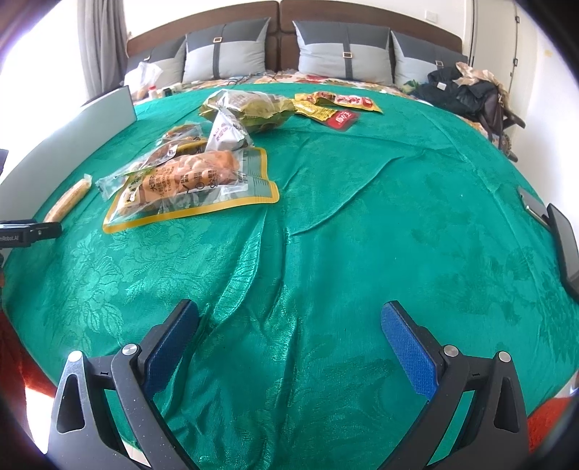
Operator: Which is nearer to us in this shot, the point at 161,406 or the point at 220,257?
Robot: Pretty sure it's the point at 161,406.
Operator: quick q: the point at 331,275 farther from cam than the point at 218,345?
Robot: Yep
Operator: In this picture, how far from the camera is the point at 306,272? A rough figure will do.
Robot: It's 13 centimetres away.
